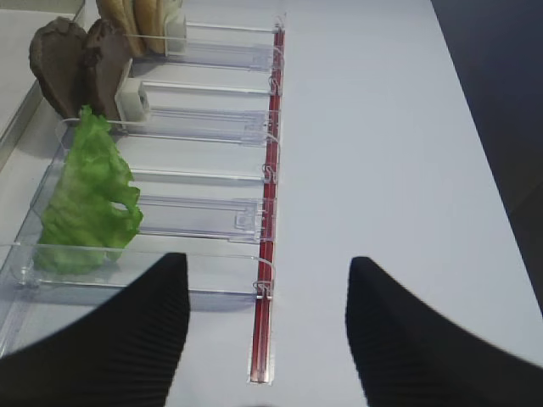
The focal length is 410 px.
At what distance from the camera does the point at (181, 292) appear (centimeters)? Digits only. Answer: 11.0
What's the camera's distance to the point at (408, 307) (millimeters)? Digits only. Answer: 88
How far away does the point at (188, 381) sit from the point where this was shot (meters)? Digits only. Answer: 0.263
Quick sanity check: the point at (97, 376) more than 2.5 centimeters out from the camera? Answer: yes
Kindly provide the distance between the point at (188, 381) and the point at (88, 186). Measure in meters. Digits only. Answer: 0.139
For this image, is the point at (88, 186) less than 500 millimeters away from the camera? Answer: yes
